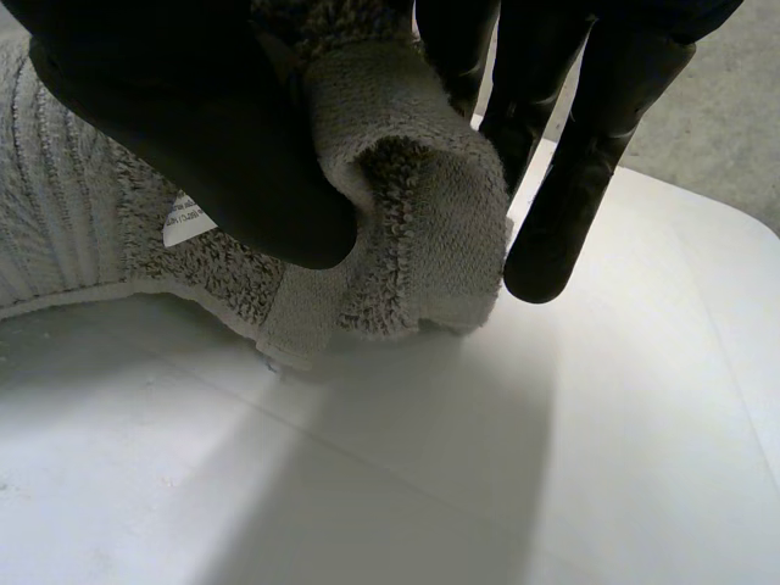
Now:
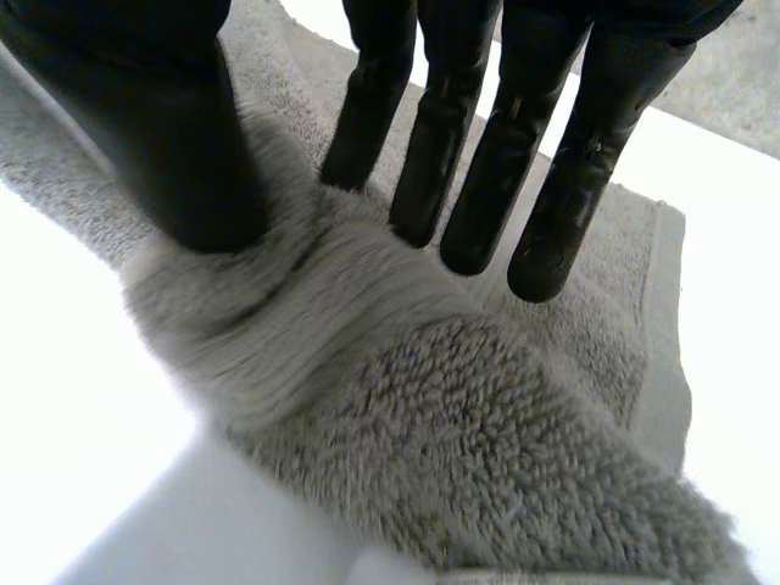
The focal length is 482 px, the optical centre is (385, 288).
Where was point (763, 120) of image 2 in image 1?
[648, 146]
